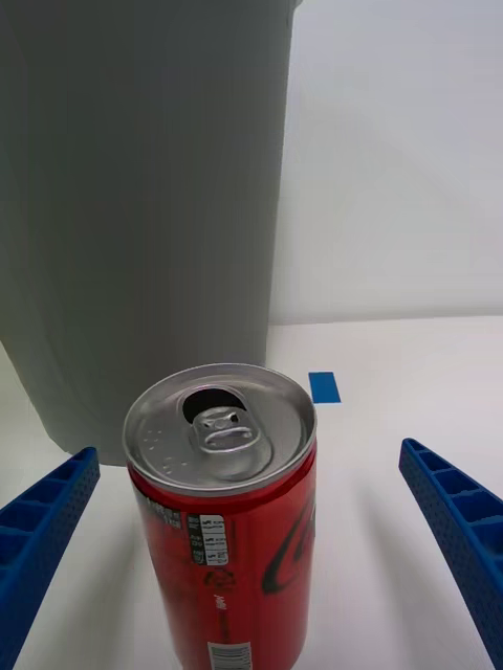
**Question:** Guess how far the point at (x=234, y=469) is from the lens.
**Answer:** 3.8 inches

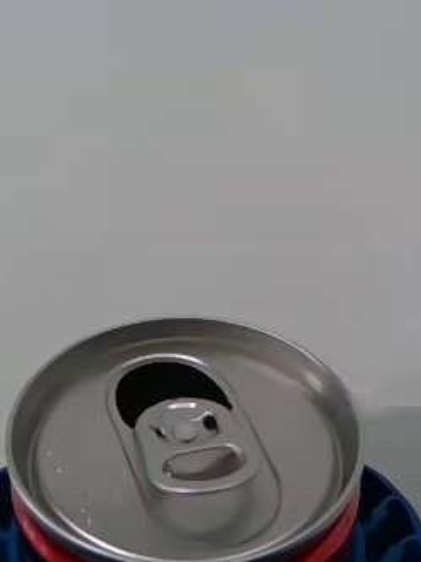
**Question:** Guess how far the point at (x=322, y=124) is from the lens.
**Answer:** 13.3 inches

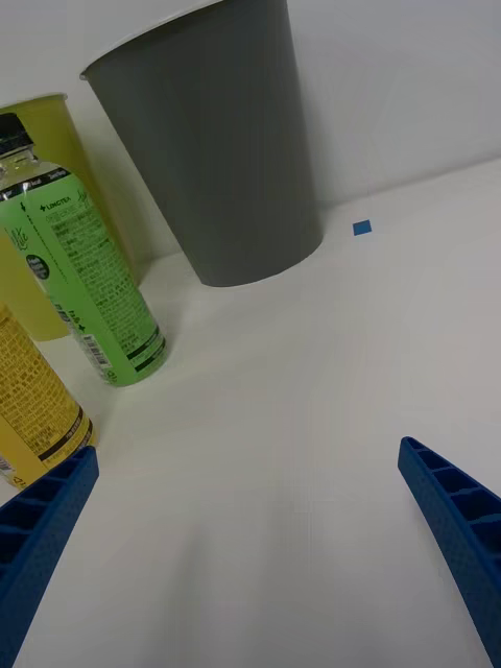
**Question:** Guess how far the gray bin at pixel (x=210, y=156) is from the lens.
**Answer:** 14.2 inches

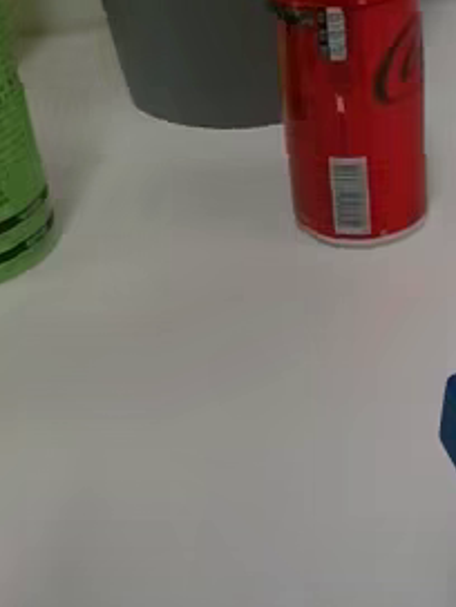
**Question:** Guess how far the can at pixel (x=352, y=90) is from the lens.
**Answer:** 12.0 inches

